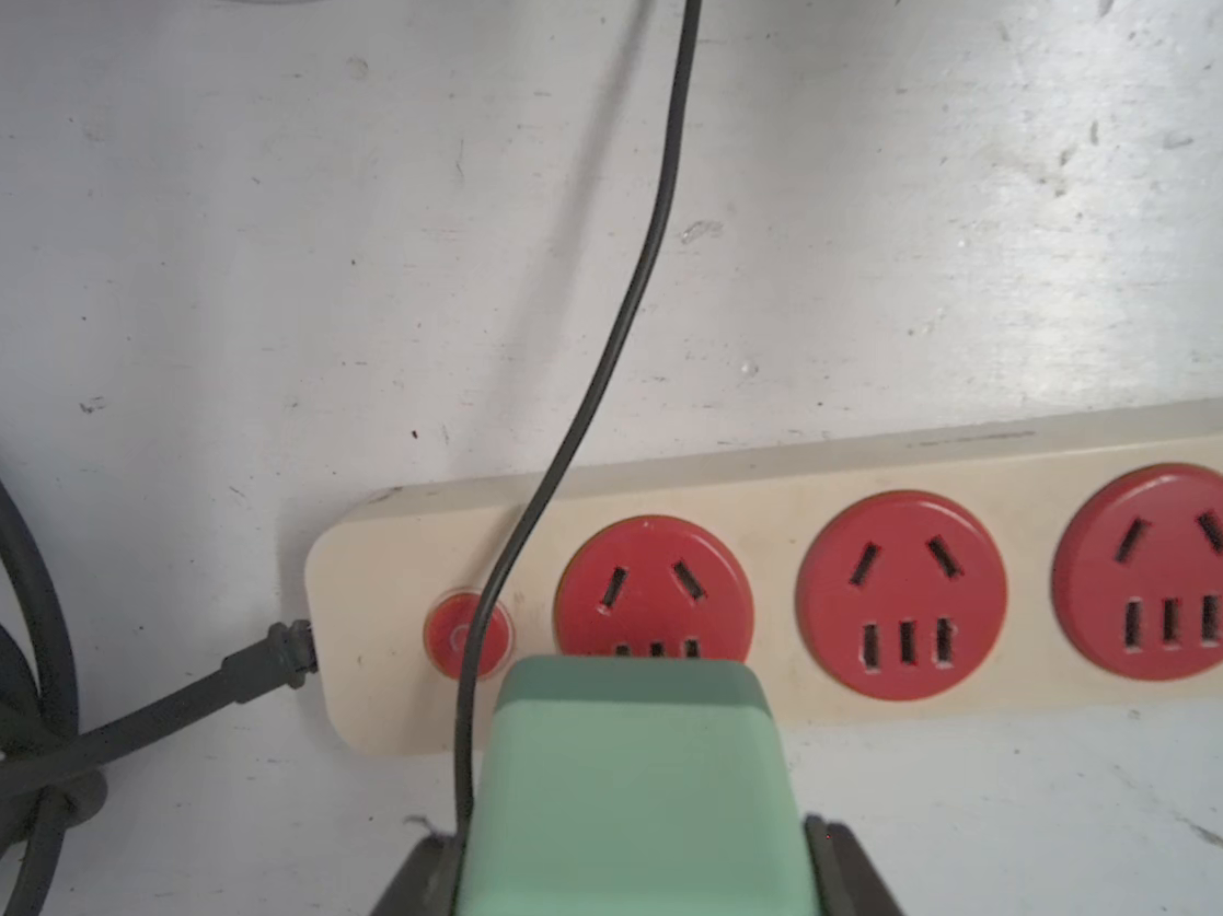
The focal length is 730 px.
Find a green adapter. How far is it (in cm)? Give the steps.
Position in the image: (635, 893)
Opposite edges: (465, 853), (808, 853)
Apparent span = 808 - 465 = 343 px
Physical span: about 3.6 cm
Depth = focal length * physical span / apparent span = 730 * 3.6 / 343 = 7.7 cm
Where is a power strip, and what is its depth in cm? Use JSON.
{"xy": [1198, 569], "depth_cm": 12.7}
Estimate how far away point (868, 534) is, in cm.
12.9
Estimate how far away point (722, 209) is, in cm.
15.1
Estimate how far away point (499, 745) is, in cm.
9.2
